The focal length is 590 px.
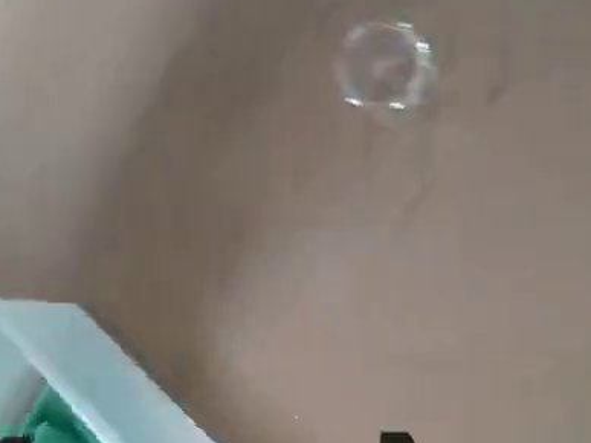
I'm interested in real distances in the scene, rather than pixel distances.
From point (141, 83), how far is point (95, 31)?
0.067m

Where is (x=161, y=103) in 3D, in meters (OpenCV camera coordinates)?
(-0.103, -0.090, 0.445)

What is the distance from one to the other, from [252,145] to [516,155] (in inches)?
6.70

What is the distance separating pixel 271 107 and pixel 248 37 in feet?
0.181

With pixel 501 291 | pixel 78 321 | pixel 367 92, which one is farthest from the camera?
pixel 78 321

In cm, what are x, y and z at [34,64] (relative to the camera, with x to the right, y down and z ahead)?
(-22.5, -13.5, 49.2)

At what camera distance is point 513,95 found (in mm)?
358

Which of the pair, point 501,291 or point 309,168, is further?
point 309,168

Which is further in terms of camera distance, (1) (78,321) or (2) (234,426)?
(1) (78,321)

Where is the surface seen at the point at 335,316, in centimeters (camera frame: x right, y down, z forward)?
(2.5, 6.2, 38.9)

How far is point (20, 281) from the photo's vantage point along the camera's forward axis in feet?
1.601

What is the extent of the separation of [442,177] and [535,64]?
82mm

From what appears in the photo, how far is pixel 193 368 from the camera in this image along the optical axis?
42.5 centimetres

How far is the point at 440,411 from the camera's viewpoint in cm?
36.4

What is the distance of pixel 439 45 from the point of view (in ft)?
1.227

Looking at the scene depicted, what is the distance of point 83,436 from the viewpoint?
0.419m

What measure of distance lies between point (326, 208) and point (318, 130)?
0.172 feet

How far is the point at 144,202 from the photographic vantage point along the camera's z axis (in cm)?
44.7

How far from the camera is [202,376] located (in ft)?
1.386

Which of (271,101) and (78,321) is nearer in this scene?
(271,101)

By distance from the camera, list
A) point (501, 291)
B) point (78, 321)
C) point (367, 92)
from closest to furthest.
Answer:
point (501, 291) → point (367, 92) → point (78, 321)

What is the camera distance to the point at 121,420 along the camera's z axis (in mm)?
367

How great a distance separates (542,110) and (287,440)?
0.261 metres
